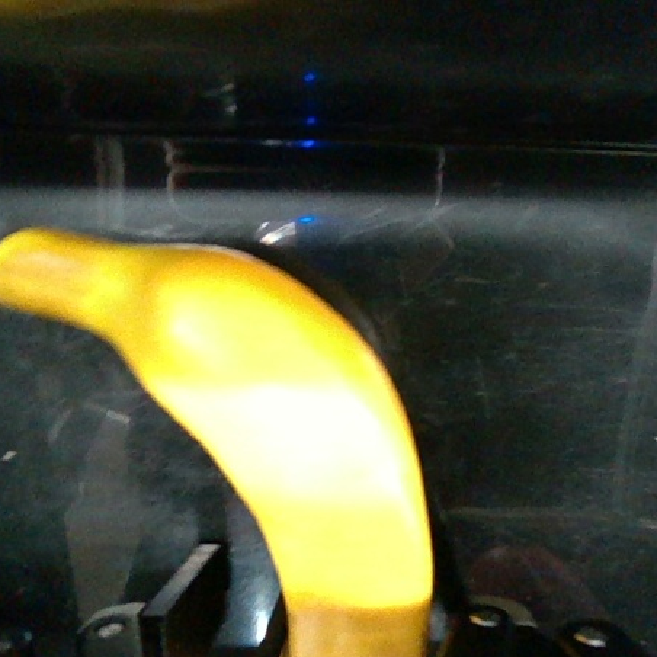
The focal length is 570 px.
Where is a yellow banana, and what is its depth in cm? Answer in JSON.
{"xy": [281, 435], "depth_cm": 10.6}
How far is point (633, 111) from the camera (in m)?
0.123
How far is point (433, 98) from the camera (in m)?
0.120
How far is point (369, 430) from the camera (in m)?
0.109
